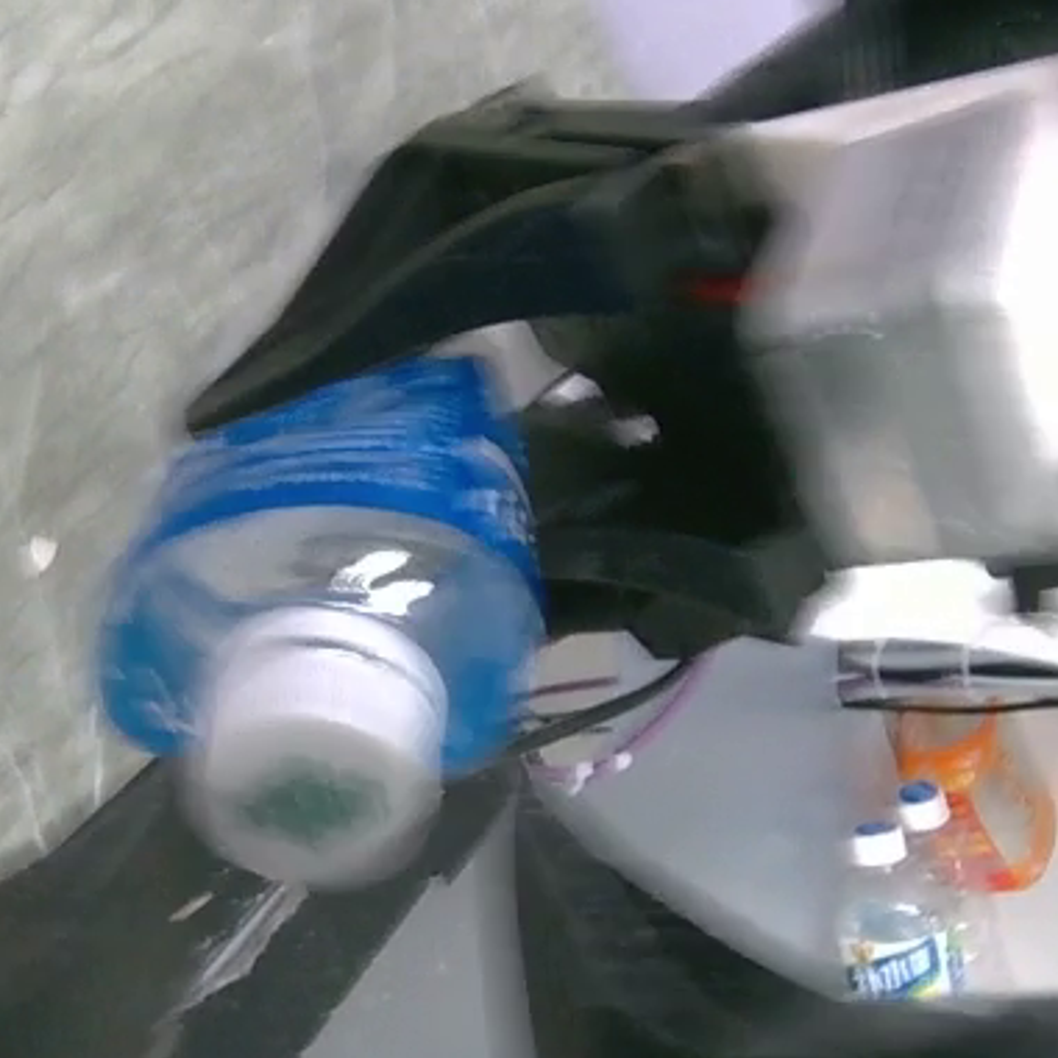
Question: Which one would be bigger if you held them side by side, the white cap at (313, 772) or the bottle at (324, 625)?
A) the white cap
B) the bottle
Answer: B)

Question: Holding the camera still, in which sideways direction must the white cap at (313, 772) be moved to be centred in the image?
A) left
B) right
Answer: B)

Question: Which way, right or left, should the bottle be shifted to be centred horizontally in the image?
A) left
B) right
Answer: B)

